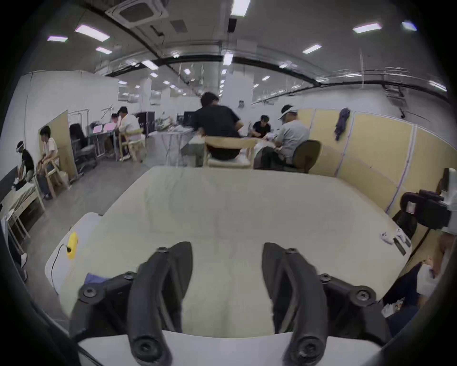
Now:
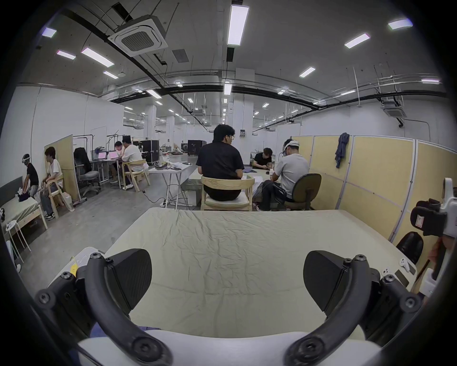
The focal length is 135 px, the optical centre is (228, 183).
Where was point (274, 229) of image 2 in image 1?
[277, 185]
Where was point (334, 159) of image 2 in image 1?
[334, 132]
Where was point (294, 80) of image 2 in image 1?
[298, 55]
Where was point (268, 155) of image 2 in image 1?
[266, 123]
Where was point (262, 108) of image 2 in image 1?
[263, 81]
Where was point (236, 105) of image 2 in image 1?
[235, 76]
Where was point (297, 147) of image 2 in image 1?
[296, 114]
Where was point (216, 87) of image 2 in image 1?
[216, 57]
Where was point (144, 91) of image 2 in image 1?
[139, 64]
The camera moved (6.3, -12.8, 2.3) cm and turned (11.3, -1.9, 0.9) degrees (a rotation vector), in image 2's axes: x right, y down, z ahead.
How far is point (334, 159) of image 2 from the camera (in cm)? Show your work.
Match in image 1: (334, 132)
Lens distortion: too large to triangulate
Depth ≈ 168.5 cm
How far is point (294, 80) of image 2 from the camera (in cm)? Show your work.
Match in image 1: (298, 55)
Lens distortion: too large to triangulate
Depth ≈ 557.5 cm
